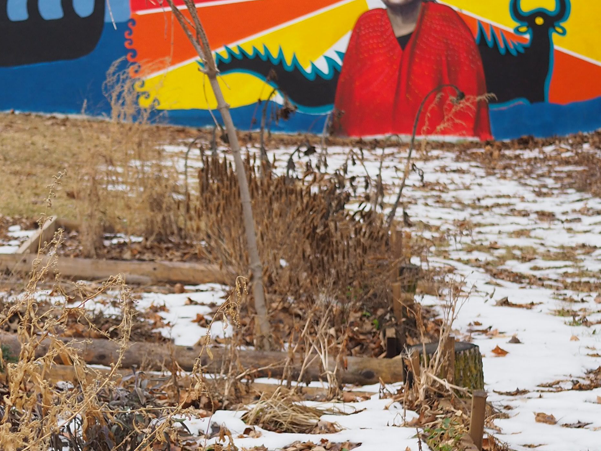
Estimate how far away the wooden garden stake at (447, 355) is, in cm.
550.0
